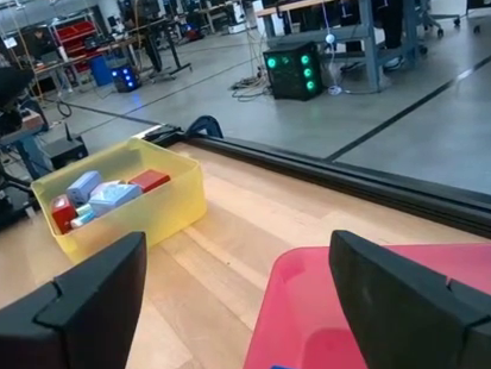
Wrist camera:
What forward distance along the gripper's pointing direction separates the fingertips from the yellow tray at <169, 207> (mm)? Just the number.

318

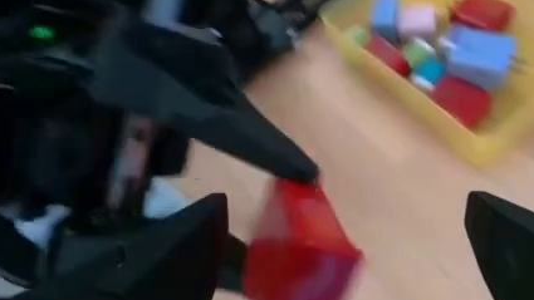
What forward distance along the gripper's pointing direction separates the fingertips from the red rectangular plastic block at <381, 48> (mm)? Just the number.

383

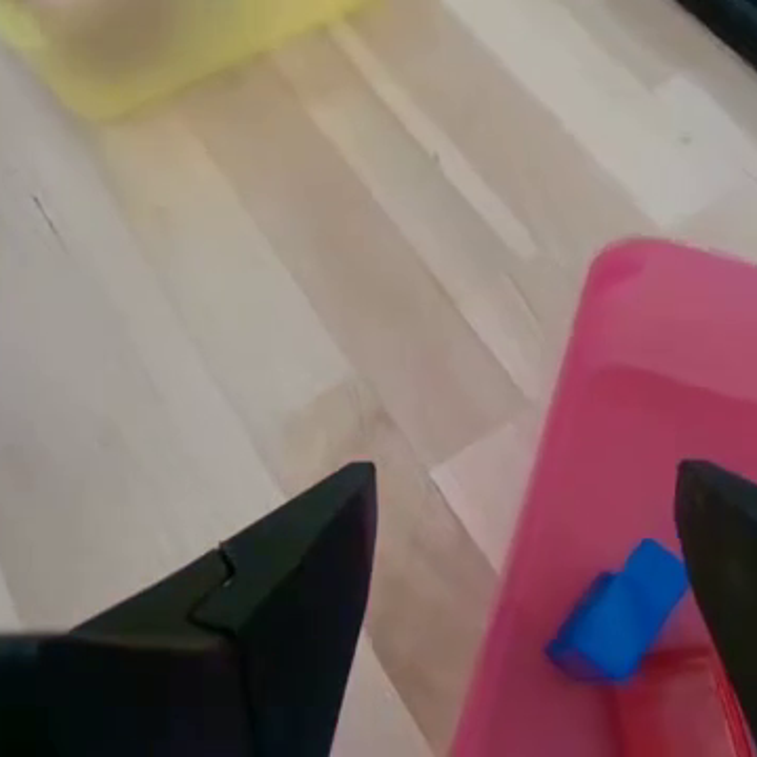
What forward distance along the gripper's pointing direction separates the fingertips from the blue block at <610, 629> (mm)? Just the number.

39

